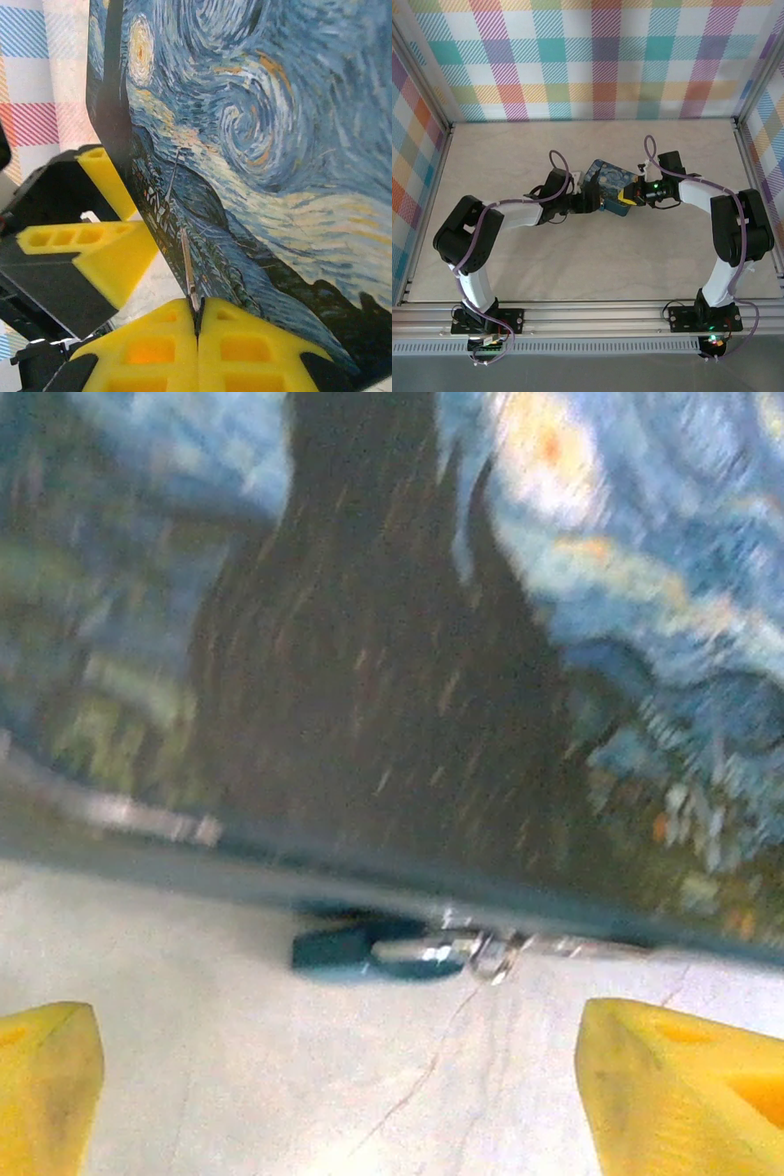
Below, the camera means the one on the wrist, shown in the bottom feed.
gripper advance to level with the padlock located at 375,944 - 1.3 in
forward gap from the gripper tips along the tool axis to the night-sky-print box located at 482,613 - 0.5 in
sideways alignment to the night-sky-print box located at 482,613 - right by 0.7 in
